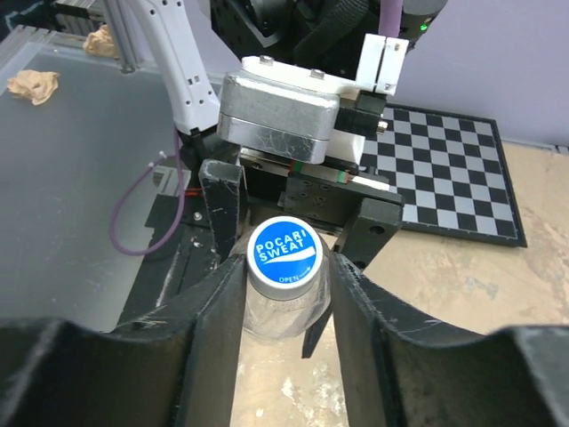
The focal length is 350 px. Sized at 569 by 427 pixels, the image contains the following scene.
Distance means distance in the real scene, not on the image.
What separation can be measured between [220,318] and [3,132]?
783mm

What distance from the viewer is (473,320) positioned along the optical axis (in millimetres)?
544

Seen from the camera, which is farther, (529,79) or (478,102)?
(478,102)

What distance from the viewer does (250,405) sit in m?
0.457

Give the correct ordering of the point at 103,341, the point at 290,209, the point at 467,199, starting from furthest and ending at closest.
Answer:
1. the point at 467,199
2. the point at 290,209
3. the point at 103,341

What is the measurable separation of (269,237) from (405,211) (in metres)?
0.524

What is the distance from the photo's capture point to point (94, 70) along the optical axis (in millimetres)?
749

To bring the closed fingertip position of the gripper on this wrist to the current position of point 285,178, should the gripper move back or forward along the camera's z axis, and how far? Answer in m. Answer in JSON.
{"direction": "forward", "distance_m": 0.059}

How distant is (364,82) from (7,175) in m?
0.701

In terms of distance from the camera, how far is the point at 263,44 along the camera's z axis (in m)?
0.226

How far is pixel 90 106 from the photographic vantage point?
2.279 ft

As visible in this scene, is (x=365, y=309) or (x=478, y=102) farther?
(x=478, y=102)

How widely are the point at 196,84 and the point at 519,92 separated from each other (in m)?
0.658

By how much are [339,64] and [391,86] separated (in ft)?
0.272

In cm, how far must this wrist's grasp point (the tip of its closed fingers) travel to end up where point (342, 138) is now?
6.2

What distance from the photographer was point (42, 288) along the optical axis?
504 mm

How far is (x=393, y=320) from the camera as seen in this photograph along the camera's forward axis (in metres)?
0.080

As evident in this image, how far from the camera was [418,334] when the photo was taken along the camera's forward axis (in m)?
0.067

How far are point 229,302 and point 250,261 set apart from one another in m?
0.028

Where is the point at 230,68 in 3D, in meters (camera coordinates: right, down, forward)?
(-0.135, -0.333, 0.774)

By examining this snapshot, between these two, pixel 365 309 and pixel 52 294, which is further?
pixel 52 294

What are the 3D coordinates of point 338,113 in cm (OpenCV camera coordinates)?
(1.7, -3.8, 12.6)

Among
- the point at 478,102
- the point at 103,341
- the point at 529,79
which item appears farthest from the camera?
the point at 478,102

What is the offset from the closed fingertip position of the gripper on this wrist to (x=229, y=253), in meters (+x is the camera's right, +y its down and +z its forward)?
(-0.034, 0.002, 0.050)

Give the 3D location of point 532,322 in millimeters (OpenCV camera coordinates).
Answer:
(383, 165, 551)

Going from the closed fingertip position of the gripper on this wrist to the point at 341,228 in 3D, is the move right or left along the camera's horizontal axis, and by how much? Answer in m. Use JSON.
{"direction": "right", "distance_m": 0.033}

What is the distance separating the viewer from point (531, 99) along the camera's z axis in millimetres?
726
